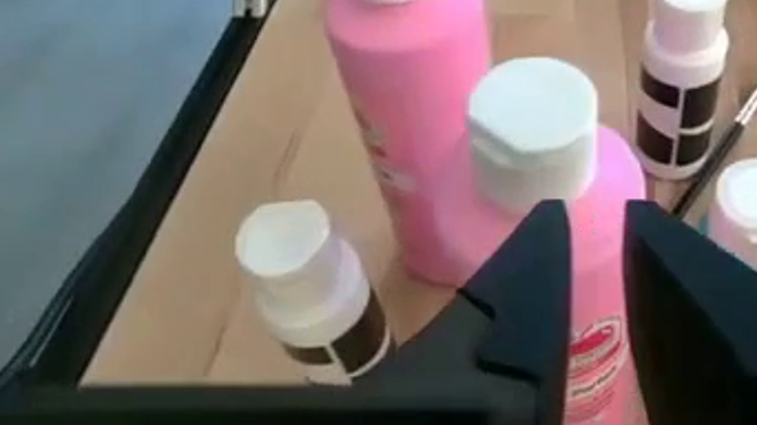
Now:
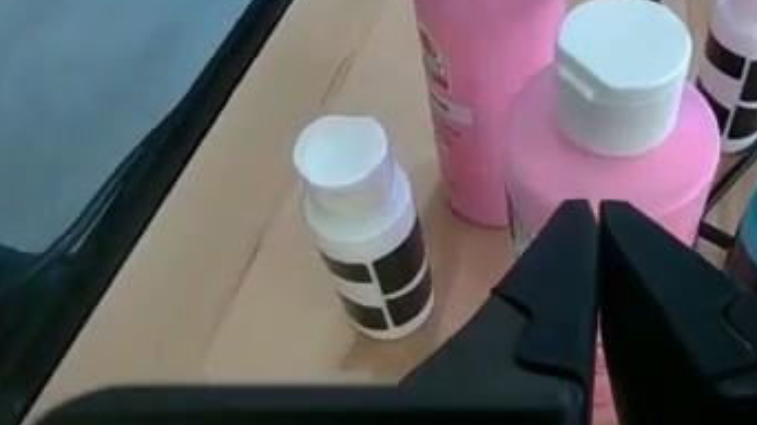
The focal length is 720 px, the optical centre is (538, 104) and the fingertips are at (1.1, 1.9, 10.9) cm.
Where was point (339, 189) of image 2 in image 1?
[285, 277]
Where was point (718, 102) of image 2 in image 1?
[660, 134]
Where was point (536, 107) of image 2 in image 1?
[458, 177]
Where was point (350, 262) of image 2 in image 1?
[308, 346]
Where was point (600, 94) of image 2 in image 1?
[514, 159]
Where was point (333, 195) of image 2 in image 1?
[279, 284]
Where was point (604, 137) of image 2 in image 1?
[526, 198]
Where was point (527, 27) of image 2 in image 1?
[453, 93]
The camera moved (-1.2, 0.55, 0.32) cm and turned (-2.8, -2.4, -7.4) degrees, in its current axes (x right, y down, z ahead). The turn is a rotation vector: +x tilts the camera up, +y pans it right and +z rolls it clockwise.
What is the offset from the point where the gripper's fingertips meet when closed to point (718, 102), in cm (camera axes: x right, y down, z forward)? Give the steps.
Match in image 1: (660, 134)
Lens distortion: small
Corrected for the turn = (660, 134) rotated by (2.8, 2.4, 7.4) degrees = (688, 117)
Shift in x = 688 − 718 = -30 px
Pixels from centre = 688 − 538 = 150 px
Depth = (focal length × move right − pixels from centre × move ahead) ÷ shift = (720 × (-1.2) − 150 × 0.32) ÷ (-30) = (-864 − 48) ÷ (-30) = -912 ÷ (-30) = 30.4 cm
Right of the camera = (x − centre x) × depth ÷ focal length = (718 − 538) × 30.4 ÷ 720 = 7.6 cm
Down from the camera = (y − centre y) × depth ÷ focal length = (102 − 104) × 30.4 ÷ 720 = -0.1 cm
From the fingertips = (right, down, depth) − fingertips = (7.6, -0.1, 30.4) − (1.1, 1.9, 10.9) = (6.5, -2.0, 19.5) cm
Between the fingers? no
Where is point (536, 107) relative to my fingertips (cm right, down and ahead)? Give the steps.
Match in image 1: (458, 177)
Lens distortion: small
Corrected for the turn = (458, 177) rotated by (2.8, 2.4, 7.4) degrees = (482, 133)
Shift in x = 482 − 536 = -54 px
Pixels from centre = 482 − 538 = -56 px
Depth = (focal length × move right − pixels from centre × move ahead) ÷ shift = (720 × (-1.2) − (-56) × 0.32) ÷ (-54) = (-864 − (-17.92)) ÷ (-54) = -846.08 ÷ (-54) = 15.7 cm
Right of the camera = (x − centre x) × depth ÷ focal length = (536 − 538) × 15.7 ÷ 720 = 0.0 cm
Down from the camera = (y − centre y) × depth ÷ focal length = (107 − 104) × 15.7 ÷ 720 = 0.1 cm
From the fingertips = (right, down, depth) − fingertips = (0.0, 0.1, 15.7) − (1.1, 1.9, 10.9) = (-1.1, -1.8, 4.8) cm
Between the fingers? no
